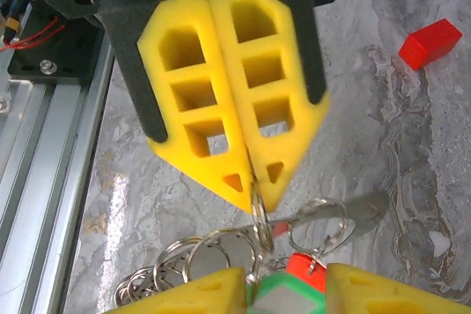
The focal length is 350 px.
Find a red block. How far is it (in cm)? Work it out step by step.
Position in the image: (429, 43)
Opposite edges: (402, 57), (456, 29)
Apparent size = sqrt((456 - 402)^2 + (57 - 29)^2) = 61 px
Real size: about 6.7 cm
Distance from the camera = focal length * real size / apparent size = 350 * 6.7 / 61 = 38.4 cm
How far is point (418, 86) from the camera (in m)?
0.37
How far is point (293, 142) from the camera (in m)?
0.10
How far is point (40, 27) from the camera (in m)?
0.33
